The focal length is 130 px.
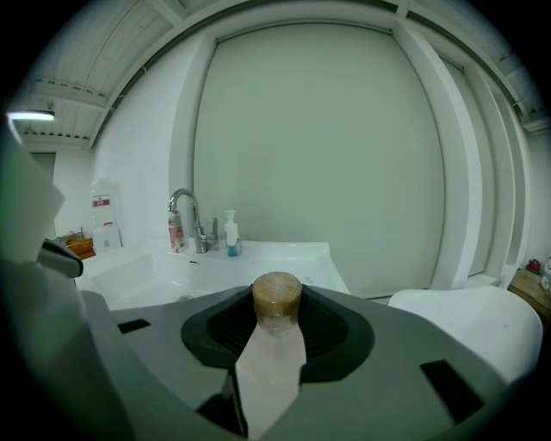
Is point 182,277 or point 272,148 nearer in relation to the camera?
point 182,277

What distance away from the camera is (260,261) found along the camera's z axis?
451mm

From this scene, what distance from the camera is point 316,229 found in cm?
62.3

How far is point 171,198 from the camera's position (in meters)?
0.343

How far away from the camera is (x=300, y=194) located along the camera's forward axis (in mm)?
616

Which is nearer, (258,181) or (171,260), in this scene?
(171,260)

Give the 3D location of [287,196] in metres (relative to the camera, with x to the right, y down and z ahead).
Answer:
(0.056, -0.114, 0.628)

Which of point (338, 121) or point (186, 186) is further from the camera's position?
point (186, 186)

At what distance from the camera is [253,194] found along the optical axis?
65.8 centimetres

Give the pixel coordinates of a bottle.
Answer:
(273, 363)

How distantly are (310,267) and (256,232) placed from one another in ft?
1.204

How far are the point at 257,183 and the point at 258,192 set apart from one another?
4.9 cm

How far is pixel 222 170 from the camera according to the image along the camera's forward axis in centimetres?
67.4

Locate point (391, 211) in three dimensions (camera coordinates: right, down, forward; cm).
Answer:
(58.9, -4.5, 54.1)

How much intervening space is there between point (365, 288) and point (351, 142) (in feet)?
2.580

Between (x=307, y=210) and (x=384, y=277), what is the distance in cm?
59.8

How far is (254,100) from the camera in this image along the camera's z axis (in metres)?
0.583

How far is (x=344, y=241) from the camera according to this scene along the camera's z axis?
60.5 centimetres
